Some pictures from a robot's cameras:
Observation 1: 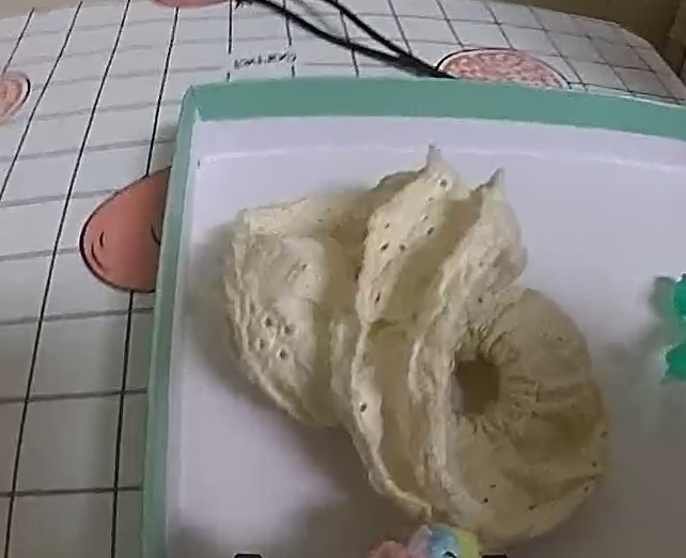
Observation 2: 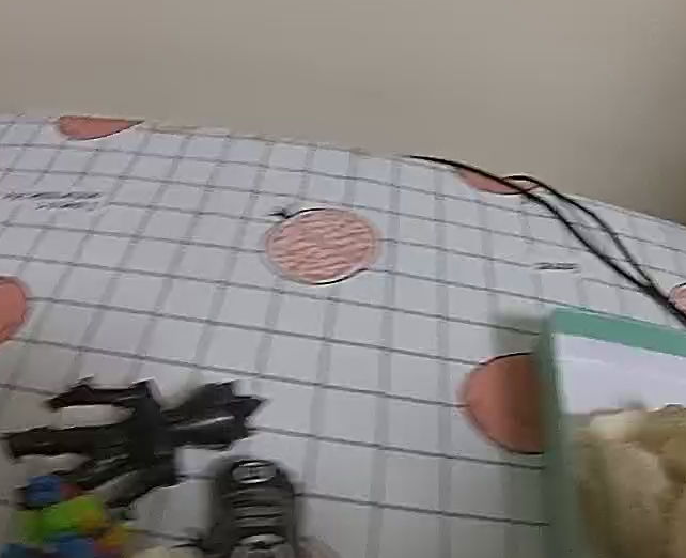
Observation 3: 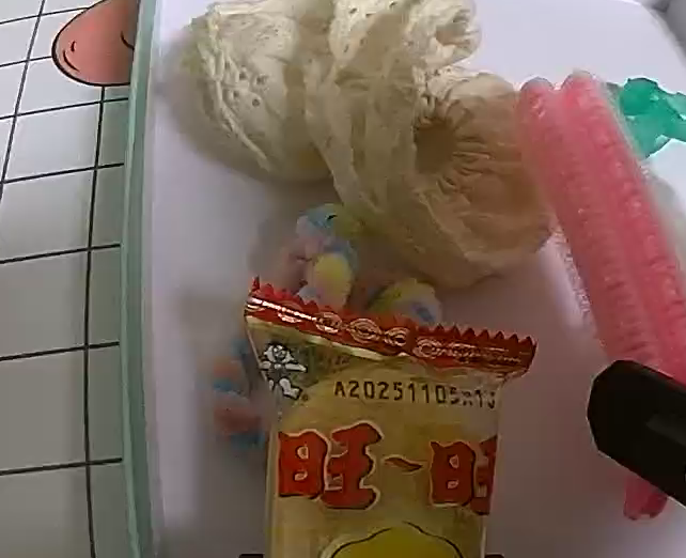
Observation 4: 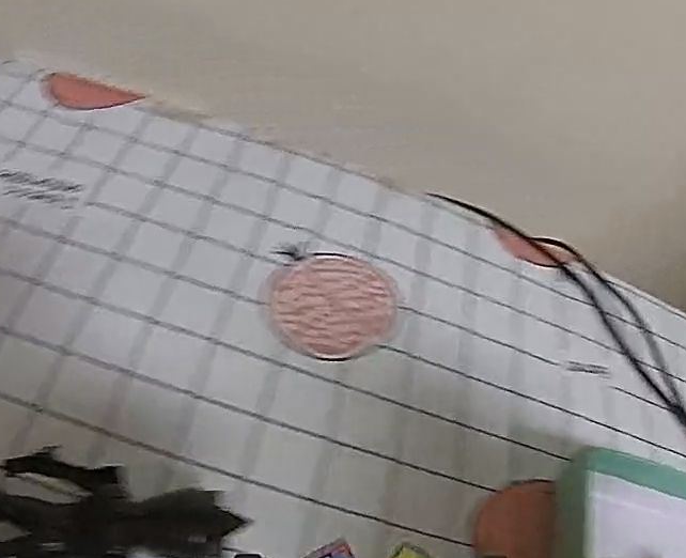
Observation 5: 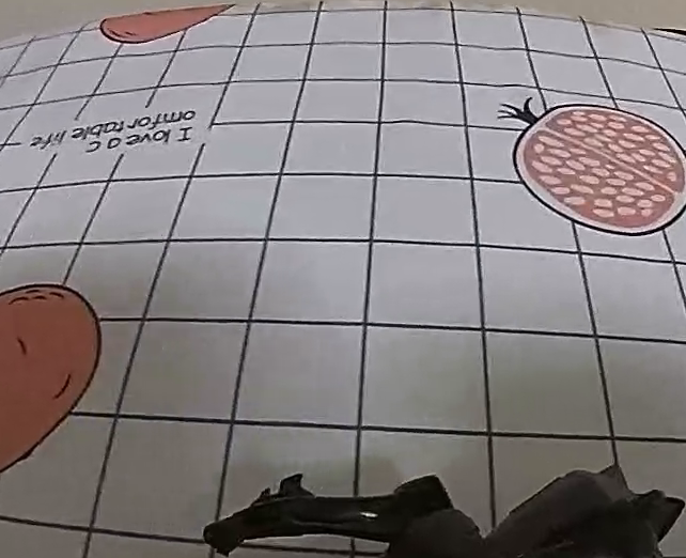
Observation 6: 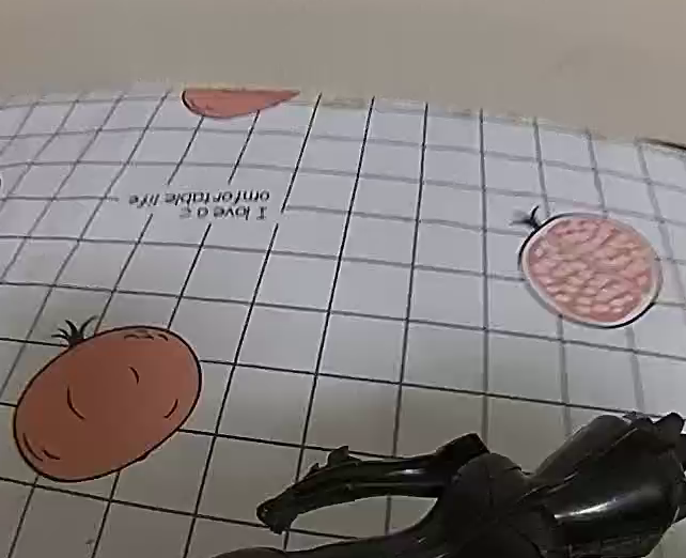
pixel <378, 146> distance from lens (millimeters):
322
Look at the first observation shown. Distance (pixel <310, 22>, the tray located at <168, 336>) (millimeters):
230
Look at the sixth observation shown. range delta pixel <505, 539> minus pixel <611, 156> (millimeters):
-227
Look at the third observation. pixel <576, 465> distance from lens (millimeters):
146
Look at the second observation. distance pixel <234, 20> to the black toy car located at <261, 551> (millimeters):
404
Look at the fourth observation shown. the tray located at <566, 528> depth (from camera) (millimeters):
248
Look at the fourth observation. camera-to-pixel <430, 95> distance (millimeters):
431
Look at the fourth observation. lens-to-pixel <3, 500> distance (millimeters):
186
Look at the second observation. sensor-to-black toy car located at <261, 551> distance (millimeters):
206
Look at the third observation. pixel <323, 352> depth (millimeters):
111
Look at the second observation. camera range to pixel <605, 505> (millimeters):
238
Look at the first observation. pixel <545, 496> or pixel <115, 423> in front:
pixel <545, 496>
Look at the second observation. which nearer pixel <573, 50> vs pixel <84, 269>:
pixel <84, 269>
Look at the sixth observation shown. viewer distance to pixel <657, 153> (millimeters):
330
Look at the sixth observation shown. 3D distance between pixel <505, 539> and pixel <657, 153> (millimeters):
298
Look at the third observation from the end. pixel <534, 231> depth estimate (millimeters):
483
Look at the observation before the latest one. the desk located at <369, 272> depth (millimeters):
174
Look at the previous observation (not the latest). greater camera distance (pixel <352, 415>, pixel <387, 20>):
pixel <387, 20>
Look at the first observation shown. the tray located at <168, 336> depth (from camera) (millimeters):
157
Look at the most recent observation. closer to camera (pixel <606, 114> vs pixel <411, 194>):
pixel <411, 194>
